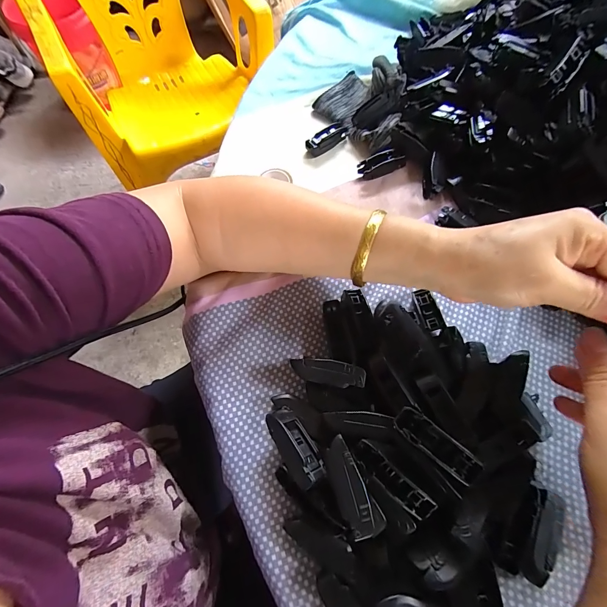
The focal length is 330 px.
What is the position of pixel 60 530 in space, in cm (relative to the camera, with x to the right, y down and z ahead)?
(-13.5, 12.6, 18.3)

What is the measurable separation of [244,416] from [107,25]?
136.9 cm

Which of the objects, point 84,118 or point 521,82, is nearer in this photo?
point 521,82

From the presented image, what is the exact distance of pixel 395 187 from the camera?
0.338 meters

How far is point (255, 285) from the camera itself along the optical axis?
0.977 ft

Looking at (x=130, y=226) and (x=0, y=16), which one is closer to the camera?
(x=130, y=226)

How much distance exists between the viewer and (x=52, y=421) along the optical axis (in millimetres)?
199

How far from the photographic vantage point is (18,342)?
0.566ft

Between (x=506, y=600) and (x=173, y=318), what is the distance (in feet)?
3.677

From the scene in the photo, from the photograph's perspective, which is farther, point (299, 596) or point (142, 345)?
point (142, 345)

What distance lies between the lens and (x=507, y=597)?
214 millimetres

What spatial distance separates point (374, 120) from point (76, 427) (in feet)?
1.254

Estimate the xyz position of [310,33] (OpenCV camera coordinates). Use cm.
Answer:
(0.9, -36.7, 44.9)

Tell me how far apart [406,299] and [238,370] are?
15.7cm

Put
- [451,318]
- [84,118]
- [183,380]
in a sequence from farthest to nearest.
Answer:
[84,118], [183,380], [451,318]

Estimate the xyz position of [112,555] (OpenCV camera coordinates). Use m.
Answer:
(-0.122, 0.161, 0.211)

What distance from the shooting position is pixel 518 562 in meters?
0.211

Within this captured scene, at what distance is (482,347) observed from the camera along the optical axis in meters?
0.260

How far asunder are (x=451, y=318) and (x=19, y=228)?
31.0cm

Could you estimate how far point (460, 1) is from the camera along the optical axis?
40.9 cm

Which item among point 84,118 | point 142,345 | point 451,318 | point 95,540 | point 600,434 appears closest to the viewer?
point 600,434

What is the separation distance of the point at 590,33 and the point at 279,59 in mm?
313

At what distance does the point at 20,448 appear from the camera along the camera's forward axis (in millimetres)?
175
